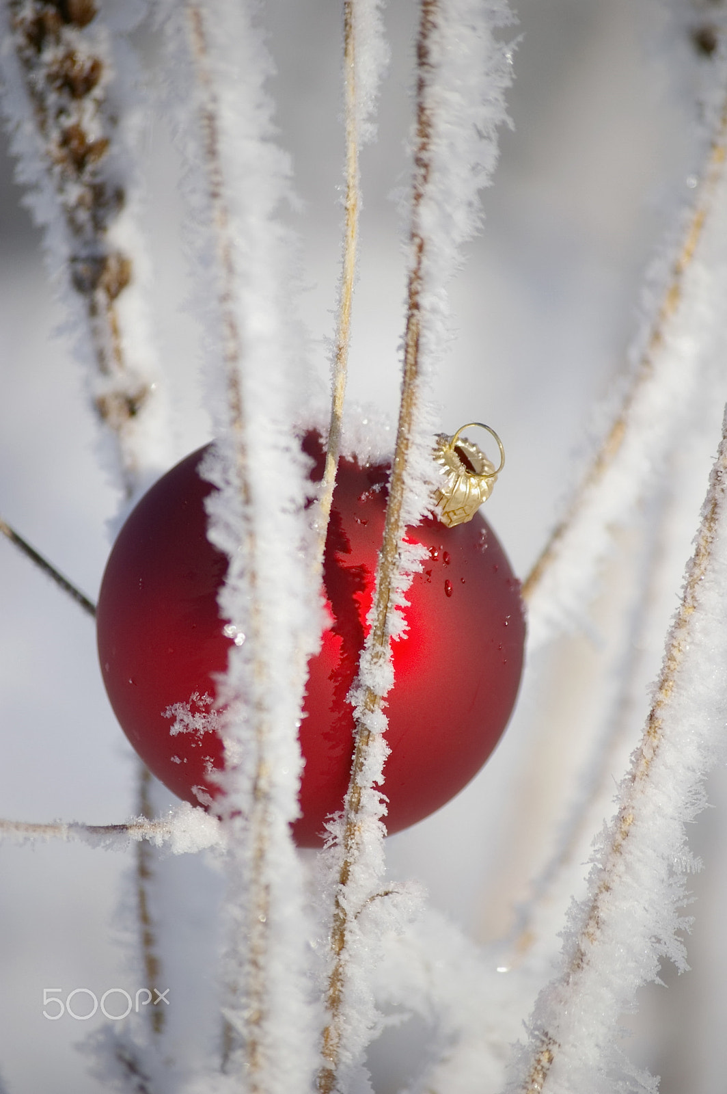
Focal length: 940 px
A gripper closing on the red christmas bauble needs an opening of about 5.9 cm.
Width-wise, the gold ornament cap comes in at 0.8 cm.
